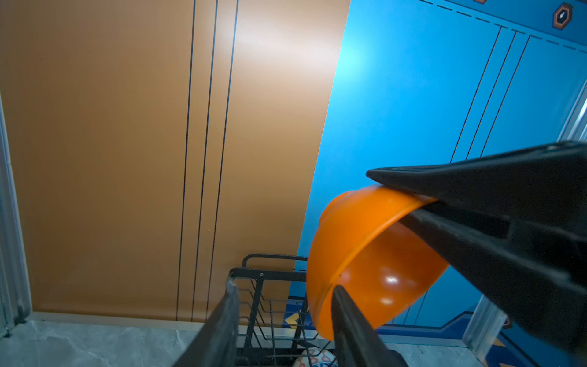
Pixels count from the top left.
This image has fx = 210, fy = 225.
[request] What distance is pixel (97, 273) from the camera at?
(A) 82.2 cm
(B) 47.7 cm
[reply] B
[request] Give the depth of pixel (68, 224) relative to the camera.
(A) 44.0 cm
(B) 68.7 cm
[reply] A
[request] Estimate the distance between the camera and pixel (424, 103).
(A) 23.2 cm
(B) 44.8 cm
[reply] B
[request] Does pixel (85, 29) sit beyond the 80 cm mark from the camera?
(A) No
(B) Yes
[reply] A
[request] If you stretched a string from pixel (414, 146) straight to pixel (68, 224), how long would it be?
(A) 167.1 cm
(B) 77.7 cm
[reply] B
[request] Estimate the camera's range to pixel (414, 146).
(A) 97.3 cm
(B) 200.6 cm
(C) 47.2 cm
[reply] C
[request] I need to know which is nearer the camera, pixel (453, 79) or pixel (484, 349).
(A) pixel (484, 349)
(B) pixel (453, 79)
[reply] B
